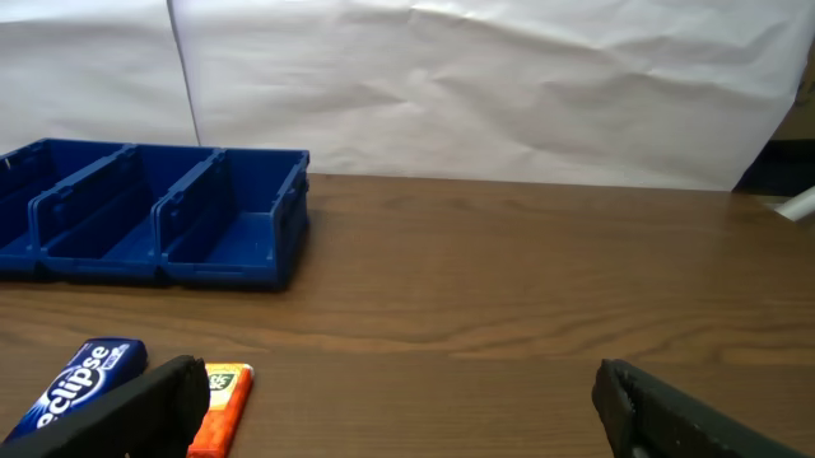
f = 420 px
**Question:** A puck slides from the orange box @ <223, 387> horizontally toward the right border of the image. Will it go over the image's central vertical line? Return JSON.
**Answer:** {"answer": "yes"}

**Question:** Suppose the blue pack @ <83, 383> were carried across to the other side of the gripper. Would the gripper then be to the left of it, as the camera sees it? Return JSON.
**Answer:** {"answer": "yes"}

